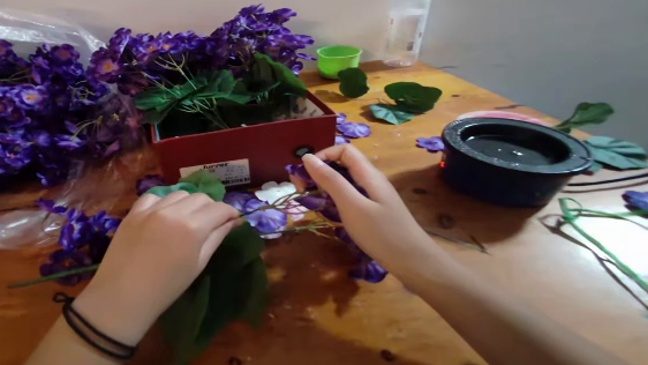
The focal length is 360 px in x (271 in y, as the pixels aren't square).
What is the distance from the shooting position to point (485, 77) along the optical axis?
992 millimetres

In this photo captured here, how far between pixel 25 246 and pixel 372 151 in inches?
17.98

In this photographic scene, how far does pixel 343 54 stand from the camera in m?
0.696

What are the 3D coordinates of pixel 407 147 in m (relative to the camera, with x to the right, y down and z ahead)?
(0.107, -0.066, 0.567)

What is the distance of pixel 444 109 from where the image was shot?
2.168 feet

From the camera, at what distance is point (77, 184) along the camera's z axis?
16.59 inches

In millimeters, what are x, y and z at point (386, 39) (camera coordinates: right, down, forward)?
(136, -372, 749)

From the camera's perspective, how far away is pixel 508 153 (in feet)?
1.598

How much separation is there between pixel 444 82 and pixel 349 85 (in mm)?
183

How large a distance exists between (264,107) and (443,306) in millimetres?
324

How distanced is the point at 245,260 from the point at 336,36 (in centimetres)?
64.6

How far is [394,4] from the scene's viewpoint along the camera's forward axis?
2.294ft

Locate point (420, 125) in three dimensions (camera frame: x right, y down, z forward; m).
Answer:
(0.137, -0.113, 0.611)

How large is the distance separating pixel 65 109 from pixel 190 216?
421mm

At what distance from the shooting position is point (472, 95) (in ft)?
2.291

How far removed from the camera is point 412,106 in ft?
2.123

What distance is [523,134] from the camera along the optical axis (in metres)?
0.484

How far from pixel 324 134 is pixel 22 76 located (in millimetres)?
480
